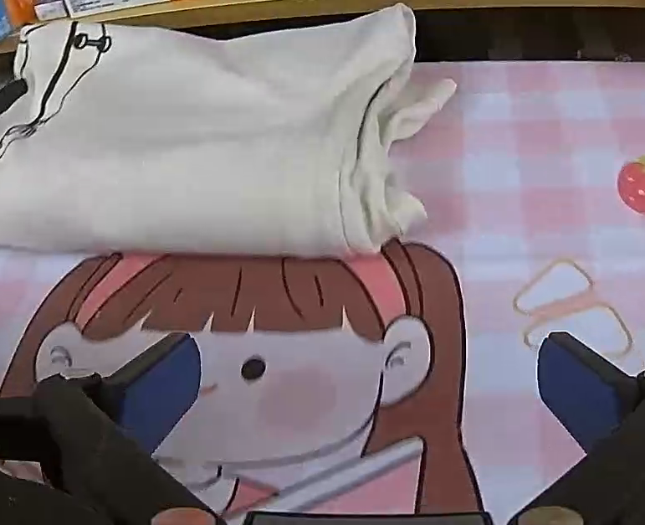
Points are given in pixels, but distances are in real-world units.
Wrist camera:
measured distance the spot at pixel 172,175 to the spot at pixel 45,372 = 103 mm.
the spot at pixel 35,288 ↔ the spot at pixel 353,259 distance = 159 mm.
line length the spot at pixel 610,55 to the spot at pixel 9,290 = 377 mm.
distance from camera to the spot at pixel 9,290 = 291 mm.
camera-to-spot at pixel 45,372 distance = 251 mm.
